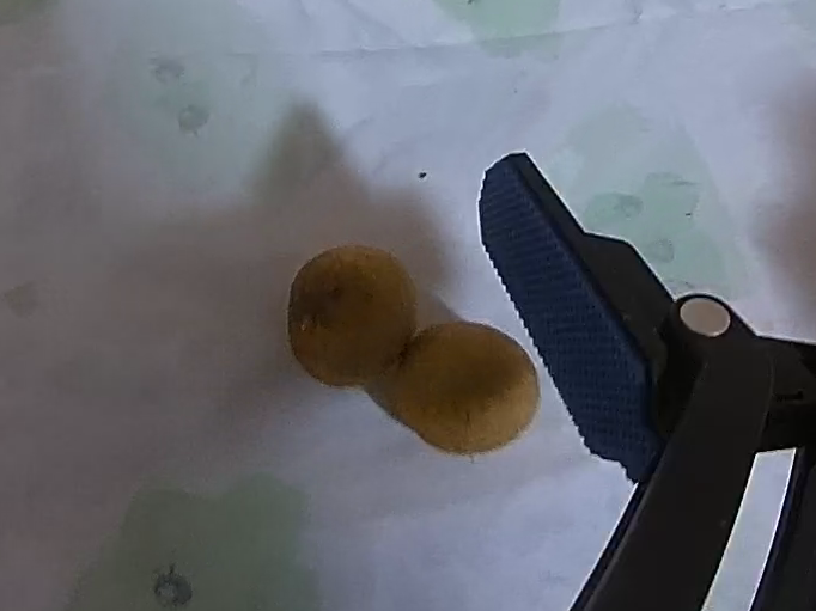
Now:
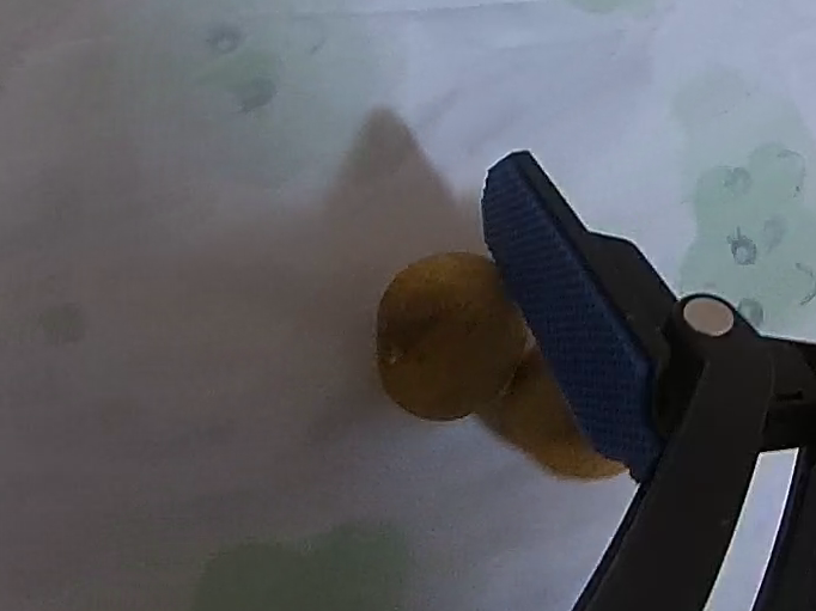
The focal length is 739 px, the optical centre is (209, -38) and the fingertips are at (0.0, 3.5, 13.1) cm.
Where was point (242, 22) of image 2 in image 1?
[185, 57]
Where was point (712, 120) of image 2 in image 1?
[608, 150]
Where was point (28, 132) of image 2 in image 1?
[1, 141]
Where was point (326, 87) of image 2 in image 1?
[253, 113]
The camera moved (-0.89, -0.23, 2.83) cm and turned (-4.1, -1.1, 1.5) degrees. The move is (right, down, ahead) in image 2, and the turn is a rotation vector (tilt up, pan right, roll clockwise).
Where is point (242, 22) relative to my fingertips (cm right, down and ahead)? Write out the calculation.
Match in image 1: (185, 57)
Lens distortion: small
Without the rotation = (185, 57) rotated by (4.1, 1.1, -1.5) degrees = (201, 4)
Shift in x = 201 - 242 = -41 px
Pixels from centre = 201 - 209 = -8 px
Depth = (focal length × move right - pixels from centre × move ahead) / shift = (739 × (-0.89) - (-8) × 2.83) / (-41) = (-657.71 - (-22.64)) / (-41) = -635.07 / (-41) = 15.5 cm
Right of the camera = (x - centre x) × depth / focal length = (242 - 209) × 15.5 / 739 = 0.7 cm
Down from the camera = (y - centre y) × depth / focal length = (22 - (-38)) × 15.5 / 739 = 1.3 cm
From the fingertips = (right, down, depth) - fingertips = (0.7, 1.3, 15.5) - (0.0, 3.5, 13.1) = (0.7, -2.2, 2.4) cm
Would closing now pinch that exact spot? no
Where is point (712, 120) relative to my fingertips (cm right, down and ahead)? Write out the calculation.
Match in image 1: (608, 150)
Lens distortion: too large to triangulate
Depth by eye ≈ 13.6 cm
Right of the camera ≈ 11.4 cm
Down from the camera ≈ 3.6 cm
From the fingertips = (right, down, depth) - fingertips = (11.4, 3.6, 13.6) - (0.0, 3.5, 13.1) = (11.4, 0.1, 0.5) cm
Would closing now pinch that exact spot? no
